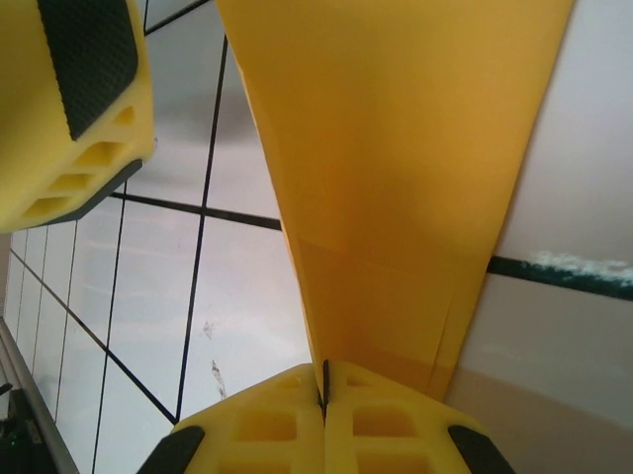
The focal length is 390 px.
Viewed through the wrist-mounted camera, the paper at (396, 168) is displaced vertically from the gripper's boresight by 1.7 inches up.
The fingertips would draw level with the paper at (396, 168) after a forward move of 1.2 inches.
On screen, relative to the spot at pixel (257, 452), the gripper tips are higher.
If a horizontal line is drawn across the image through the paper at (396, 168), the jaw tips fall below it.
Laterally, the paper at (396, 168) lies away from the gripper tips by 0.7 inches right.
